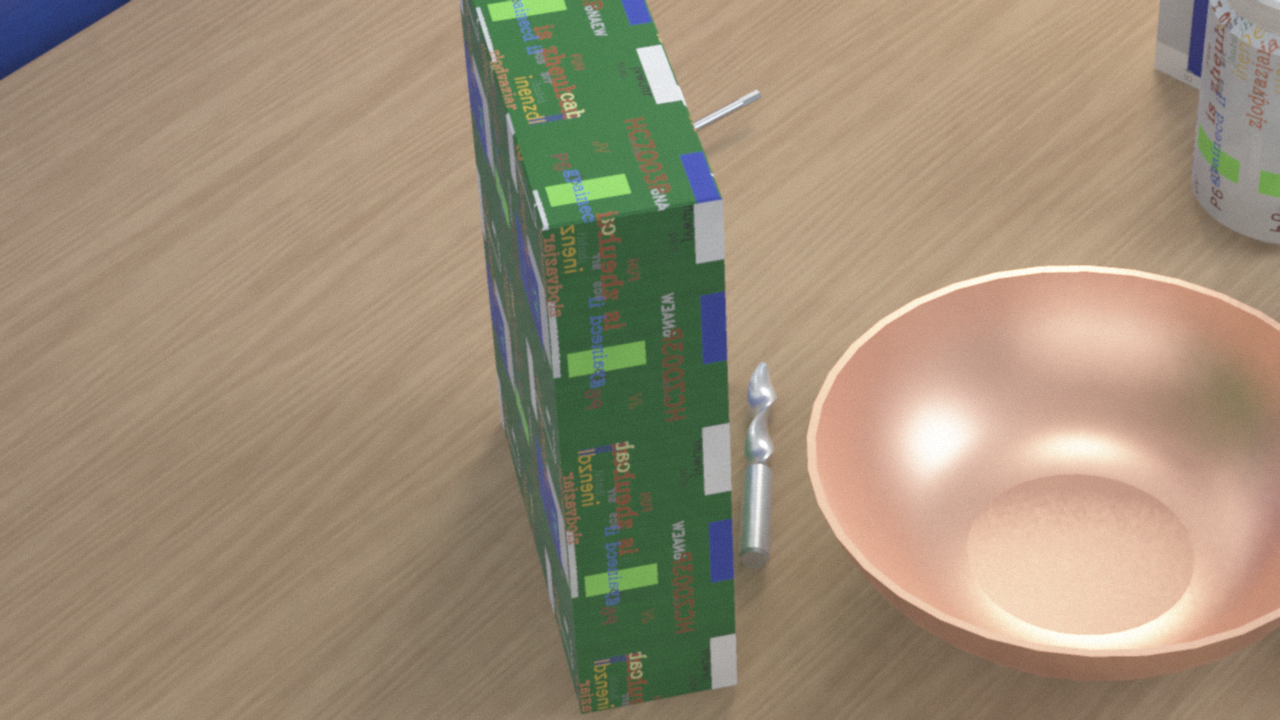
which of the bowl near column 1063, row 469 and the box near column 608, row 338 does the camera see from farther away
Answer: the bowl
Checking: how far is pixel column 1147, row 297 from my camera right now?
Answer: 1.103 m
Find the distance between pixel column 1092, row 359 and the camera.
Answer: 1.112 m
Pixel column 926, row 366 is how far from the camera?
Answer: 1.101 m
